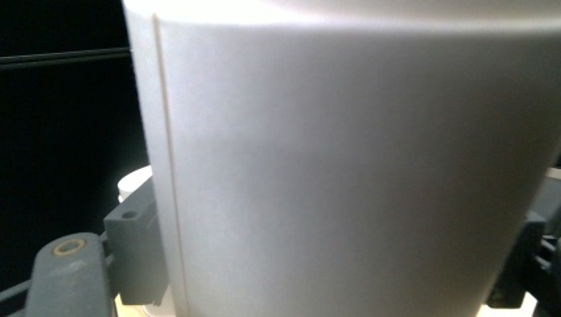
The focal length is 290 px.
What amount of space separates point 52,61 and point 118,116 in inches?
12.20

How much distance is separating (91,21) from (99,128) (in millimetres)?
436

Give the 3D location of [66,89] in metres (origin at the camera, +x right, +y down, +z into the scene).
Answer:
(-0.846, -0.275, 1.132)

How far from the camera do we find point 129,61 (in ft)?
4.263

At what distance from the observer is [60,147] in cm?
113.5

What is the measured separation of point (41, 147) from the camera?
42.92 inches

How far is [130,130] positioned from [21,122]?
0.387 metres

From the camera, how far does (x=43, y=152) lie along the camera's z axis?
1094 mm

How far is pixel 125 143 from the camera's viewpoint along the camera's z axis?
1.335 metres

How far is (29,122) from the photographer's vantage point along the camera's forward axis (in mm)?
1055

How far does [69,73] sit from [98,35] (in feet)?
0.666

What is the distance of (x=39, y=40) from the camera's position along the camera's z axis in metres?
1.041

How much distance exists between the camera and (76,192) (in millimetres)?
1197

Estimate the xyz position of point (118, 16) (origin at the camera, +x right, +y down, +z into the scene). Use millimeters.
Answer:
(-699, -615, 1235)

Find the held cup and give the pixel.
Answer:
[344,164]
